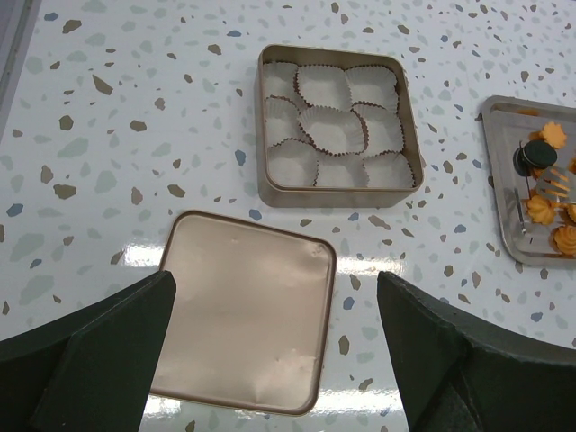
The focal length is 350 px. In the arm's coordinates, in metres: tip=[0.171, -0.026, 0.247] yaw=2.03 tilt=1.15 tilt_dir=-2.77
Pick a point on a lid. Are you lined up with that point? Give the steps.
Lid: at (243, 324)
Where the gripper would land if lowered straight down: (240, 307)
Gap right in the image ≈ 0.003 m
Gap up in the image ≈ -0.017 m
Image right, in the arm's axes = (cos(yaw), sin(yaw)) = (cos(2.03), sin(2.03)) = (-0.443, 0.896)
Image up, in the arm's axes = (-sin(yaw), cos(yaw)) = (-0.896, -0.443)
Move = gap right · image right + gap up · image up = 0.003 · (-0.443, 0.896) + (-0.017) · (-0.896, -0.443) = (0.014, 0.010) m
Target = tip + move = (0.171, -0.026) + (0.014, 0.010) = (0.185, -0.016) m
Distance to move = √(0.014² + 0.010²) = 0.017 m
Lined up (within 0.02 m)? 0.017 < 0.02, so yes
